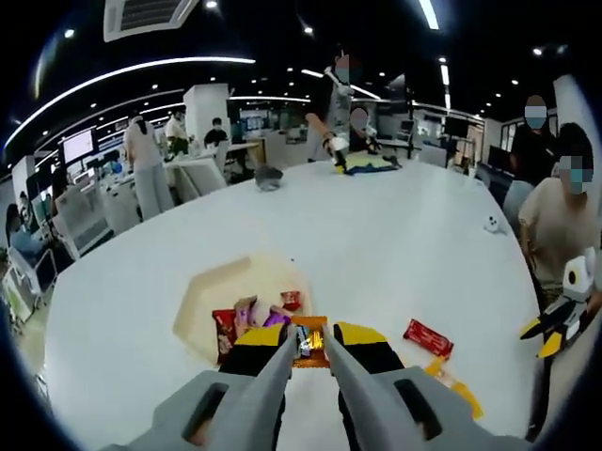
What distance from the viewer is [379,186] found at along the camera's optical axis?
0.798m

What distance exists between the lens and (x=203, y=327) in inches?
9.29

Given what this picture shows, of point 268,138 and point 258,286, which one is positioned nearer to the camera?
point 258,286

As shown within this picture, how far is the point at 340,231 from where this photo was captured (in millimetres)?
485

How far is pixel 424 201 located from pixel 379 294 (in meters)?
0.531

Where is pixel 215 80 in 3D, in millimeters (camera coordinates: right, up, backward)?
(-2355, 3972, -3693)

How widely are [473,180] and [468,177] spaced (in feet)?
0.402

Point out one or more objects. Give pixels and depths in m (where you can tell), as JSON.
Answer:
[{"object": "yellow tray", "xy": [212, 293], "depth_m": 0.297}, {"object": "orange snack packet", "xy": [309, 340], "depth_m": 0.106}, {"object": "wide white table", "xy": [404, 235], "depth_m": 0.461}, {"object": "lit screen", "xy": [77, 146]}, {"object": "white pillar", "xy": [207, 103], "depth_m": 3.866}, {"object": "square ceiling vent", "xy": [146, 14]}]

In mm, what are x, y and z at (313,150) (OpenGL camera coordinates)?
(54, 567, -1313)

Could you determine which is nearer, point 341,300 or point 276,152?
point 341,300

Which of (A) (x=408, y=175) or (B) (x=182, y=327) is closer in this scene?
(B) (x=182, y=327)

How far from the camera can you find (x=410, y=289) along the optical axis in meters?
0.307

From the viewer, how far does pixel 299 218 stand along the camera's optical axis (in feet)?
1.800

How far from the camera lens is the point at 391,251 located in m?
0.407

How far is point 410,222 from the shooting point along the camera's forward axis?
519 millimetres

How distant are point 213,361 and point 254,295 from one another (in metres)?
0.133

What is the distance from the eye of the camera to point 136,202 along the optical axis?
1501mm

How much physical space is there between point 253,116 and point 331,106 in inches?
173.78
